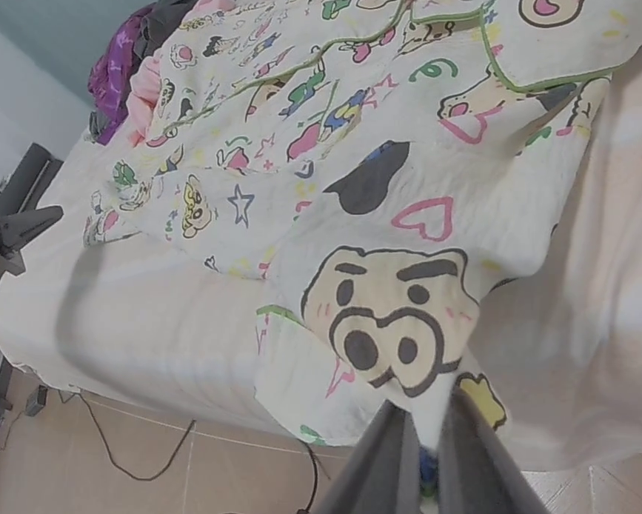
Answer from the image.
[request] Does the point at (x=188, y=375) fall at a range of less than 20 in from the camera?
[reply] yes
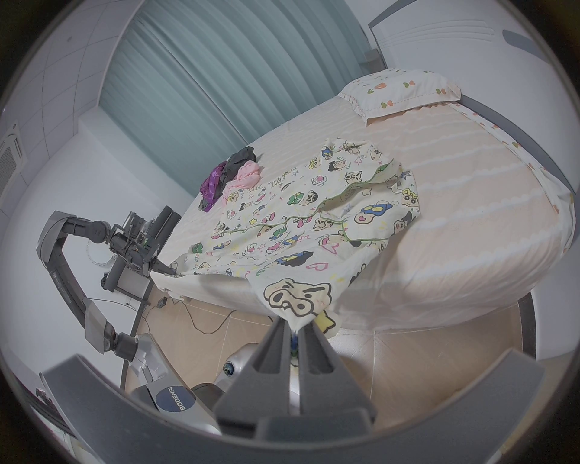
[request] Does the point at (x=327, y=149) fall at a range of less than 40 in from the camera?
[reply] yes
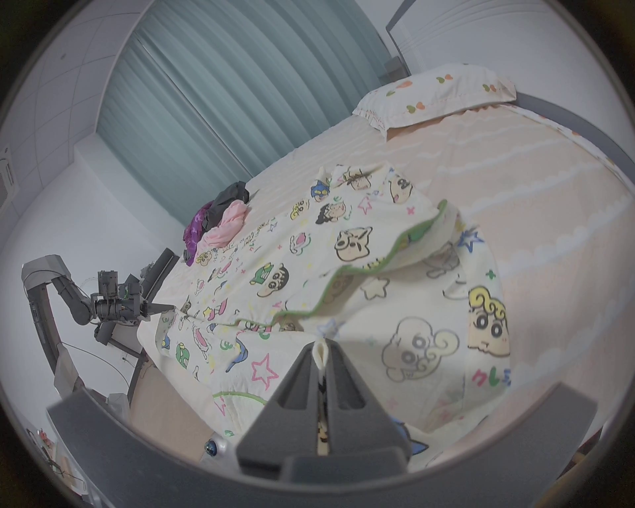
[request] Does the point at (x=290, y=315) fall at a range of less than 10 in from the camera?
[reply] yes
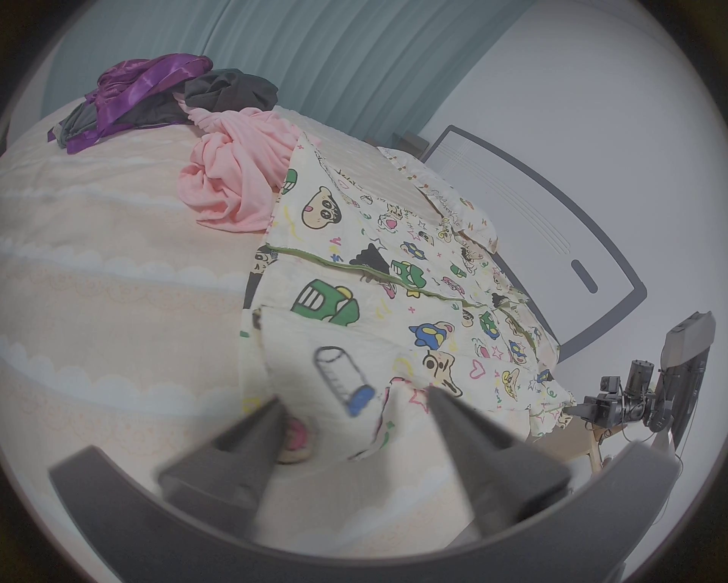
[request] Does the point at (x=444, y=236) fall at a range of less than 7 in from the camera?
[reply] no
